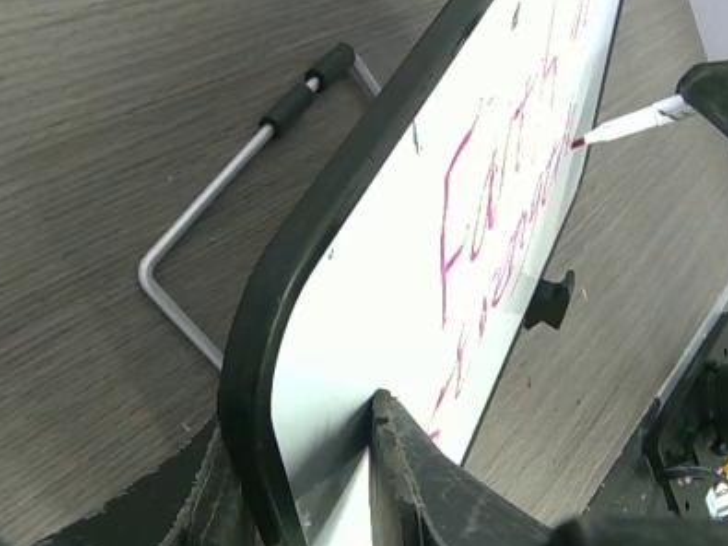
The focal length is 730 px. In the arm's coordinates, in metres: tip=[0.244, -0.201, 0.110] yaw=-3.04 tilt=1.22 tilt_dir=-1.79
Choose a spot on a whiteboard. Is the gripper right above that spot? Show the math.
Whiteboard: pixel (395, 281)
Where the gripper would land: (106, 438)
Error right in the picture ≈ 0.000 m
Error up in the picture ≈ 0.022 m
Picture right, in the arm's axes = (cos(yaw), sin(yaw)) = (cos(-3.04), sin(-3.04)) = (-0.995, -0.101)
Picture up, in the arm's axes = (-sin(yaw), cos(yaw)) = (0.101, -0.995)
Move = error right * picture right + error up * picture up = 0.000 * (-0.995, -0.101) + 0.022 * (0.101, -0.995) = (0.002, -0.022) m
New position = tip + move = (0.244, -0.201) + (0.002, -0.022) = (0.246, -0.223) m
Length of the move = sqrt(0.002^2 + (-0.022)^2) = 0.022 m
Lined up (within 0.02 m)? 0.022 >= 0.02, so no
